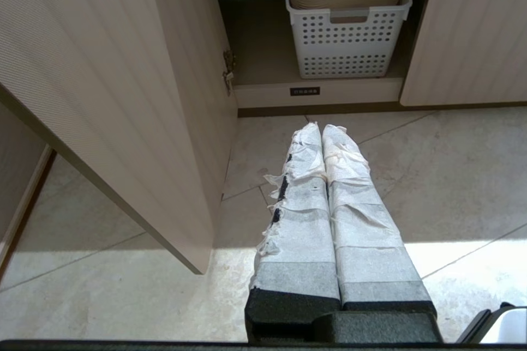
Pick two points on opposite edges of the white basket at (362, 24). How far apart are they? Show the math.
Actual size ~ 24.5 cm
Edge pixels: (294, 38), (407, 15)
Size in pixels = sqrt((407 - 294)**2 + (38 - 15)**2) = 115 px
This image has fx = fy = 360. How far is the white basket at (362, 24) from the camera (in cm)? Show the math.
Depth = focal length * actual size / size in pixels = 360 * 24.5 / 115 = 76.7 cm
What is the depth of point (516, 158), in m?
0.828
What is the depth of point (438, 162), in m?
0.838
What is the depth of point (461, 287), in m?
0.685
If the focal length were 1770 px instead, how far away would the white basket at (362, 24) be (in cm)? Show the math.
Depth = focal length * actual size / size in pixels = 1770 * 24.5 / 115 = 377.1 cm
